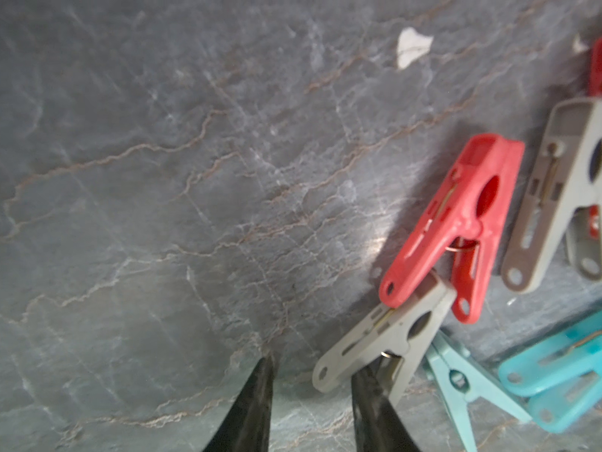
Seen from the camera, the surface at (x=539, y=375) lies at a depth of 3.6 inches.
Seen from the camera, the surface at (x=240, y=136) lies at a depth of 2.9 inches.
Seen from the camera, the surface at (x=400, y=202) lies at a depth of 3.2 inches.
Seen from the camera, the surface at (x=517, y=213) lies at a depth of 3.3 inches.
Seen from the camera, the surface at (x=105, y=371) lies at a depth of 3.8 inches.
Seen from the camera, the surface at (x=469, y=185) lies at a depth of 2.7 inches.
